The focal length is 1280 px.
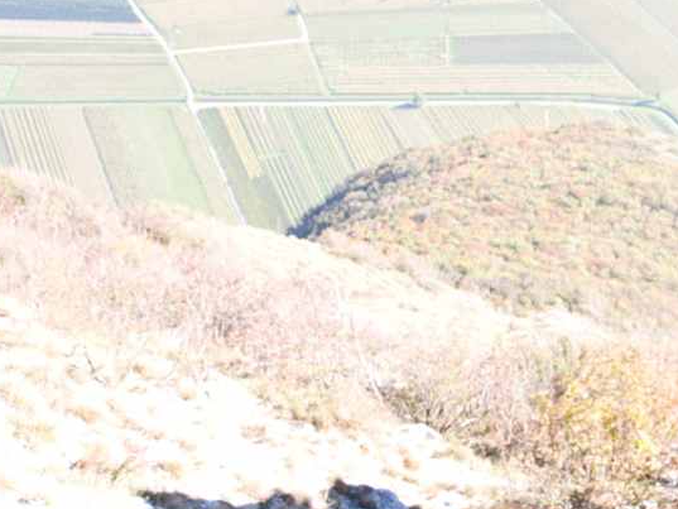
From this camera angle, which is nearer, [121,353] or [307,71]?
[121,353]

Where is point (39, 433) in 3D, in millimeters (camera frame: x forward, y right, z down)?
(13879, -3005, 1853)

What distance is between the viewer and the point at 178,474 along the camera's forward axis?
13.8 m

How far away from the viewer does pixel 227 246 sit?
26.4 m

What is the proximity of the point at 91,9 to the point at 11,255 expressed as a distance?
4143 centimetres

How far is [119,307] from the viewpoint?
1974 centimetres

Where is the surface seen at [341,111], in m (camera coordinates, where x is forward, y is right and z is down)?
(52.74, 0.21, -5.73)

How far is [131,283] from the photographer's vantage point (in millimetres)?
20997

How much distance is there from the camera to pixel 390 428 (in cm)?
1678

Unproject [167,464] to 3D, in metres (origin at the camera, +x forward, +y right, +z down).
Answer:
(13.85, -1.75, 2.19)

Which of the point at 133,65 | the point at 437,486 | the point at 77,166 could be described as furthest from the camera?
the point at 133,65

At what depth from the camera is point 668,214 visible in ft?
122

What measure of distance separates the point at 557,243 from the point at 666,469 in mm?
17424

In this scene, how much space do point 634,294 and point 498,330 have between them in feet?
27.1

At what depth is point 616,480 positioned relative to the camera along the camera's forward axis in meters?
15.9

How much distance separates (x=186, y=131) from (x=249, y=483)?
37.3 metres

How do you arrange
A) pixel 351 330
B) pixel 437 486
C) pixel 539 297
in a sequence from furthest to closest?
pixel 539 297
pixel 351 330
pixel 437 486

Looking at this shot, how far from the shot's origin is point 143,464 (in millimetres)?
13734

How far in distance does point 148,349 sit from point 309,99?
37289mm

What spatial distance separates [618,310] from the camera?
95.2 ft

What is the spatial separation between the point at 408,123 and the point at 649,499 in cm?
3716

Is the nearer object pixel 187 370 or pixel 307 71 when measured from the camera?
pixel 187 370
